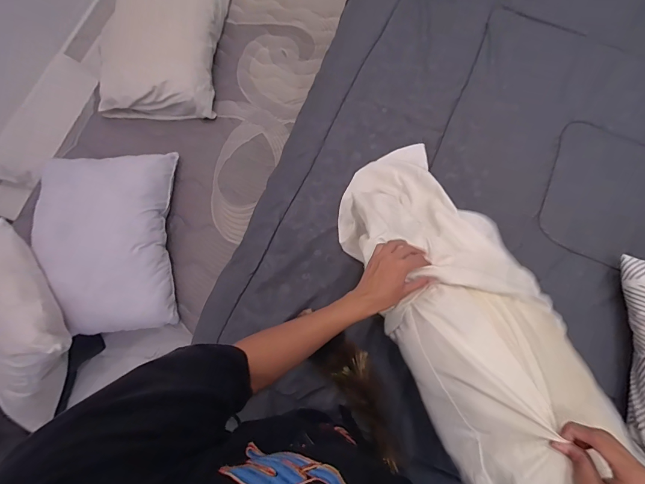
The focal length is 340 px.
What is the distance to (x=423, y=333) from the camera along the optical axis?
1.698 ft

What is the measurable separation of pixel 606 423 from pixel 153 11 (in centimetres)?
161.3

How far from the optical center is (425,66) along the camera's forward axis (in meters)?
0.932

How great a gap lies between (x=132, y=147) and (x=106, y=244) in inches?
15.99

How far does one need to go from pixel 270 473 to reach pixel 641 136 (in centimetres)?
116.7

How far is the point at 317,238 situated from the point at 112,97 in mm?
941

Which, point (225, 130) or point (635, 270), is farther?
point (225, 130)

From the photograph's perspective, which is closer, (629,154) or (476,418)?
(476,418)

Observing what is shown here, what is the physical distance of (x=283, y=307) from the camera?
0.777 meters

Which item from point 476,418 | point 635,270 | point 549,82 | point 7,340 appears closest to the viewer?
point 476,418

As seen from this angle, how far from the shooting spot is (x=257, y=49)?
132.6 centimetres

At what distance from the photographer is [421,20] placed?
963mm

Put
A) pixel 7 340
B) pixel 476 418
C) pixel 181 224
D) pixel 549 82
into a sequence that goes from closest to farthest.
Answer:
pixel 476 418
pixel 7 340
pixel 549 82
pixel 181 224

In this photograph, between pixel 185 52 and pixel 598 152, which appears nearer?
pixel 598 152

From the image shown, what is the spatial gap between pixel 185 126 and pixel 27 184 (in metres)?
0.652

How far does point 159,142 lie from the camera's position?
1215 mm

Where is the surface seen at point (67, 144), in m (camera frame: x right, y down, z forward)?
(-0.896, -0.342, 1.187)

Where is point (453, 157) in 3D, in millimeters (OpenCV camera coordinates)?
(342, -221, 881)

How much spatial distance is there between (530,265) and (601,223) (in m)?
0.215

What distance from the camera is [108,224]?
3.212 feet

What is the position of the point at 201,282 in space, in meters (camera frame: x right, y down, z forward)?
(-0.400, 0.132, 1.115)

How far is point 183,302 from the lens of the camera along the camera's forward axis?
108.0 centimetres

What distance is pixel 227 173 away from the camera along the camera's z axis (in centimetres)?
123.6
